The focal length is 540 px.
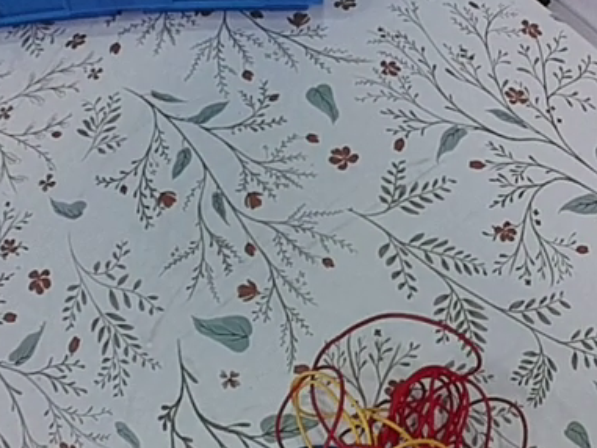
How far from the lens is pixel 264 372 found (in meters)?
0.271

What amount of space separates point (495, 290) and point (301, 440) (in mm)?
134

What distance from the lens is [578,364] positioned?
26.2 cm

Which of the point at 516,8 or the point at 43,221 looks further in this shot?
the point at 516,8

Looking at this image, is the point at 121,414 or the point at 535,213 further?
the point at 535,213

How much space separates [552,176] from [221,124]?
0.215 meters

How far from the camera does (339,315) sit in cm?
28.2

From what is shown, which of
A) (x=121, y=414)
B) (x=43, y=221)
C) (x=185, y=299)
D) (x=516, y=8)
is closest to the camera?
(x=121, y=414)

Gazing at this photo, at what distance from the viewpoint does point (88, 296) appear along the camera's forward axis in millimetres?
293

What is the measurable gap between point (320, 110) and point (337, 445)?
0.205m

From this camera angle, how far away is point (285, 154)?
1.073 ft

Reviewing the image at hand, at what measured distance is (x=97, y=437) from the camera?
25.8cm

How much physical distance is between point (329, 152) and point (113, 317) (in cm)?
16.2

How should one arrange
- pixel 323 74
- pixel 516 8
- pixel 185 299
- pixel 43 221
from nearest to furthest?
pixel 185 299, pixel 43 221, pixel 323 74, pixel 516 8

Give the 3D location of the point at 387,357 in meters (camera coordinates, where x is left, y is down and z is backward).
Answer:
(-0.046, 0.070, -0.271)

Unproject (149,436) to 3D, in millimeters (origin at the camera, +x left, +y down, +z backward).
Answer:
(79, 111, -258)

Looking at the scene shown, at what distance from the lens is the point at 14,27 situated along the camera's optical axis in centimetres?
39.7

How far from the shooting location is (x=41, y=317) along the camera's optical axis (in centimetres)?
28.8

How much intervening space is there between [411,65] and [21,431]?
0.341 m

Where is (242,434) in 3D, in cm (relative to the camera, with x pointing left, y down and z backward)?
(3.0, 10.7, -25.8)

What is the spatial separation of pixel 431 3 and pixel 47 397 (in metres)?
0.379

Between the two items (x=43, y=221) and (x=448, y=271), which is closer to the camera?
(x=448, y=271)

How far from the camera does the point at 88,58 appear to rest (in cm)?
37.3
